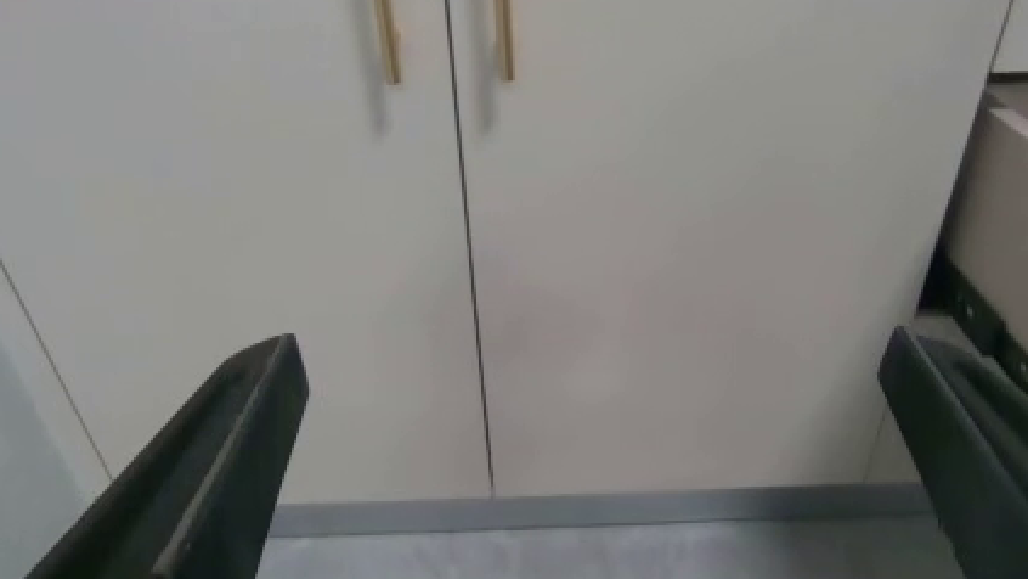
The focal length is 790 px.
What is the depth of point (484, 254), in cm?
68.8
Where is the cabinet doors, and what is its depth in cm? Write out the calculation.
Location: (492, 188)
Edges: (470, 218), (939, 218)
Size in the image = 939 - 470 = 469 px
Real size ≈ 40.9 cm
Distance = focal length * real size / size in the image = 790 * 40.9 / 469 = 68.9 cm
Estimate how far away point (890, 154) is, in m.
0.645
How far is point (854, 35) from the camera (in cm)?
58.4
